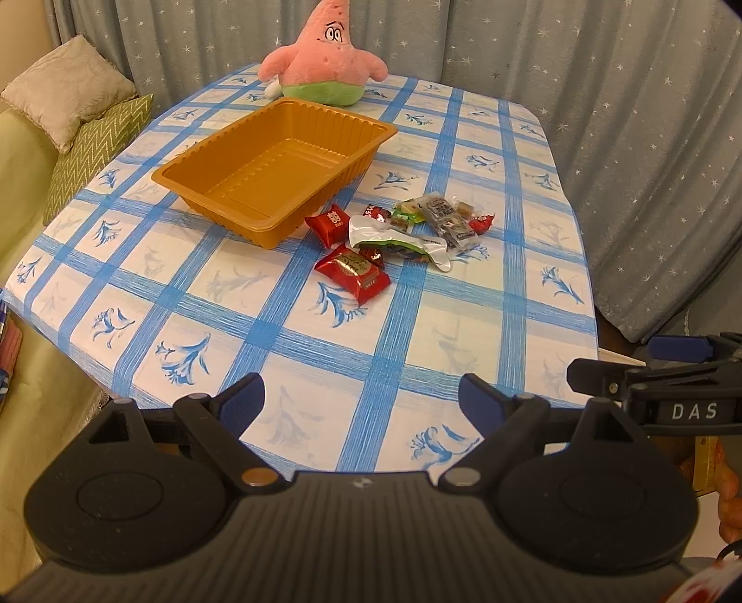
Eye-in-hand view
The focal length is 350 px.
If x runs from the photo's left edge rightward, is the red candy at (x=480, y=225)'s x minus the red snack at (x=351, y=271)'s x positive?
a. no
b. yes

b

Consider two claims. First: the pink plush toy is farther from the lens than the red snack. Second: the red snack is farther from the lens than the pink plush toy. Which one is wrong, the second claim or the first claim?
a. the first claim
b. the second claim

b

Moving at the same steady speed straight from the camera, which could the gripper reach last, the red snack or the pink plush toy?
a. the red snack
b. the pink plush toy

b

If the arms must not cross, with one working from the image's left and the other from its right, which object goes to the right arm, the red snack or the red candy at (x=480, y=225)?
a. the red snack
b. the red candy

b

